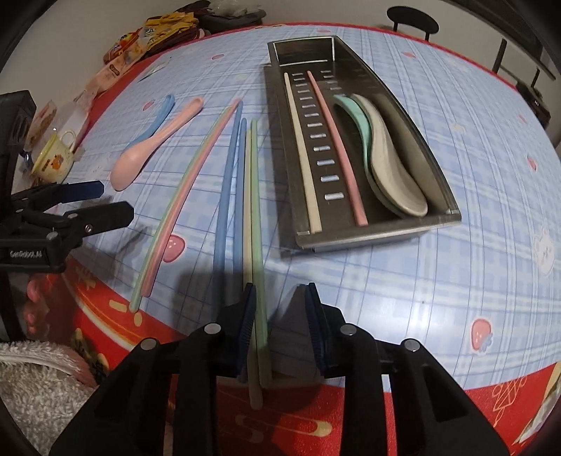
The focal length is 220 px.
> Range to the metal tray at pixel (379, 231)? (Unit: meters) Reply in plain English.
From the lens, the metal tray at pixel (379, 231) is about 0.096 m away.
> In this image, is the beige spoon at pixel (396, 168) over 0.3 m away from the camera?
no
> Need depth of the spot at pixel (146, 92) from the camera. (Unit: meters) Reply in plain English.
The depth of the spot at pixel (146, 92) is 0.305 m.
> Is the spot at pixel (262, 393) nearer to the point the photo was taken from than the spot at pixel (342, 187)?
yes
